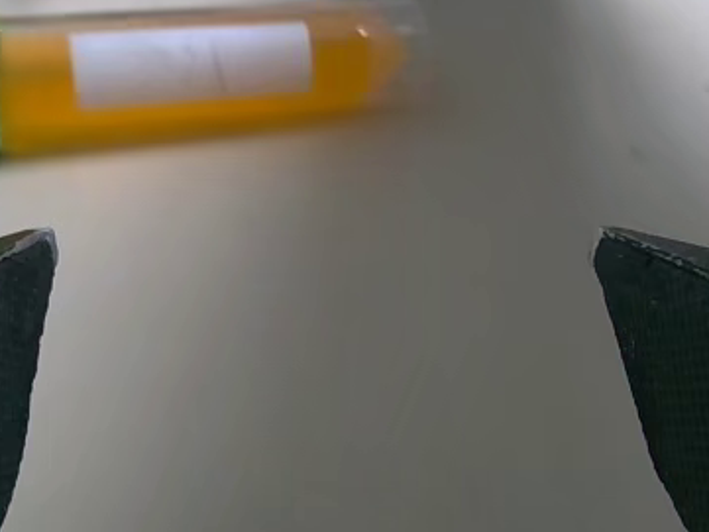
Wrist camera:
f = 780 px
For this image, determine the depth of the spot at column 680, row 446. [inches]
Its depth is about 3.5 inches.
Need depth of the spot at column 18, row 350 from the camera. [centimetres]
I'd say 8.5 centimetres.
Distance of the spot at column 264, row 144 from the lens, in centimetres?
Maybe 19.5 centimetres.
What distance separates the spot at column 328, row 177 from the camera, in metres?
It's roughly 0.191 metres from the lens.
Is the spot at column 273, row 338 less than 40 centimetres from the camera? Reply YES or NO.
YES.
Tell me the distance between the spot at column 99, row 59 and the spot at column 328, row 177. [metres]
approx 0.062 metres
